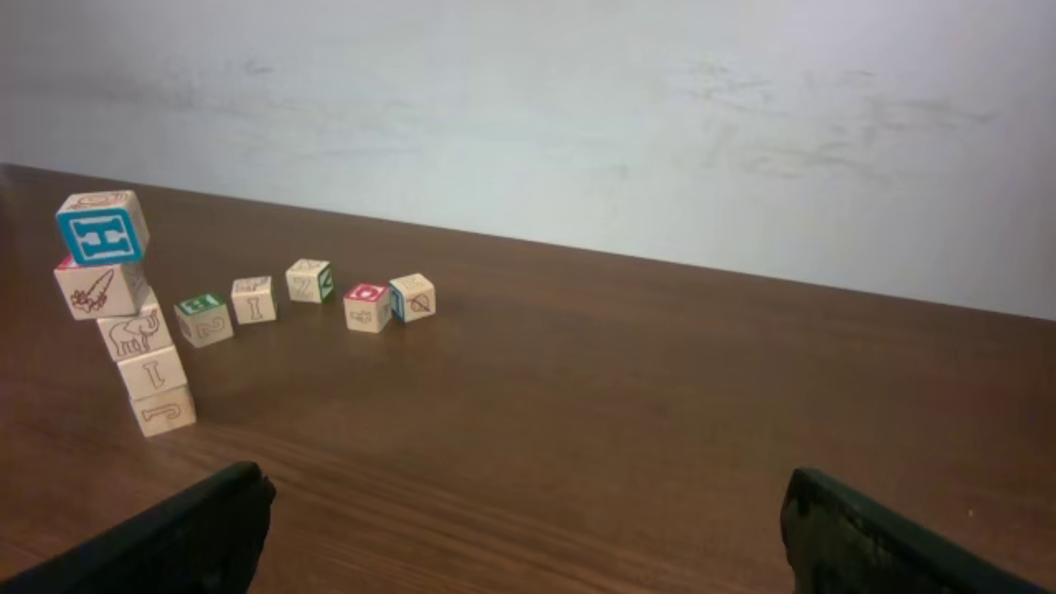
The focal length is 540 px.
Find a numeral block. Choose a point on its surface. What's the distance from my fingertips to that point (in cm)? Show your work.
Where the fingertips would meet: at (522, 491), depth ~ 9.5 cm
Numeral block: at (203, 315), depth ~ 42.5 cm
Ahead = object depth - fingertip depth = 42.5 - 9.5 = 33.0 cm
Right of the fingertips ~ -25.5 cm
Down from the fingertips ~ -1.8 cm
Straight-line distance = sqrt(ahead**2 + right**2 + down**2) = sqrt(33.0**2 + (-25.5)**2 + (-1.8)**2) = 41.7 cm
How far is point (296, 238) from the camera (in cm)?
63.4
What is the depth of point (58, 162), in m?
0.82
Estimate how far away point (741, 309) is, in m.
0.53
